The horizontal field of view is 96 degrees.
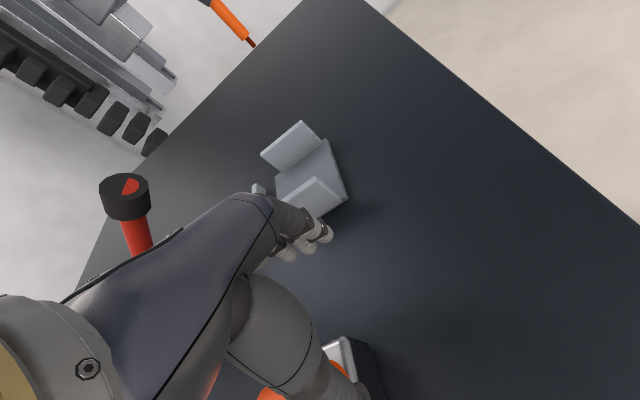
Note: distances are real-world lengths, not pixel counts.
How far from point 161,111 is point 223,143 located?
3.049 ft

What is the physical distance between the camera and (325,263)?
1.096 ft

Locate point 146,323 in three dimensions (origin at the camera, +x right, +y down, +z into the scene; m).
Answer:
(-0.040, 0.028, 0.066)

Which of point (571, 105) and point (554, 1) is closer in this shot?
point (571, 105)

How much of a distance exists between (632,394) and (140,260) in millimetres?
251

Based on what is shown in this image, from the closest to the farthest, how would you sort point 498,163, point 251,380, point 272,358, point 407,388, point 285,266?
point 272,358
point 407,388
point 498,163
point 251,380
point 285,266

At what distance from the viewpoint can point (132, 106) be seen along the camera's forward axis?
1.344 metres

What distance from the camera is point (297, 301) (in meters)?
0.106

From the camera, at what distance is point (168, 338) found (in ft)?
0.220

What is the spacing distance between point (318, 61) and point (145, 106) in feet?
3.658

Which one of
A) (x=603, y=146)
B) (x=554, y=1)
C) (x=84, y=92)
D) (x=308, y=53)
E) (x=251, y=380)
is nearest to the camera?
(x=251, y=380)

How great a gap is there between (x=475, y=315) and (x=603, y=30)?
146.6 cm

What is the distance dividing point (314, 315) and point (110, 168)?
2637 millimetres

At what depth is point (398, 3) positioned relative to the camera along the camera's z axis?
2.125 m

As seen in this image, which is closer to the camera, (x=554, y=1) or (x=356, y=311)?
(x=356, y=311)

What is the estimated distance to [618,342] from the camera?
6.64 inches

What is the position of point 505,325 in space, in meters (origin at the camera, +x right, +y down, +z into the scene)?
(0.132, 0.090, 0.205)

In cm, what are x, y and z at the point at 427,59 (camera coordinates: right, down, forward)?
(14.9, -19.5, 39.7)

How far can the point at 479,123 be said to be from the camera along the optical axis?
0.976 feet

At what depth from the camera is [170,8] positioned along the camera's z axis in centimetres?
190.9

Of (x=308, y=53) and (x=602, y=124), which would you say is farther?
(x=602, y=124)

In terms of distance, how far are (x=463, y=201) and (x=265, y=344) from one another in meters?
0.237

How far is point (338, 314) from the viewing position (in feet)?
0.956
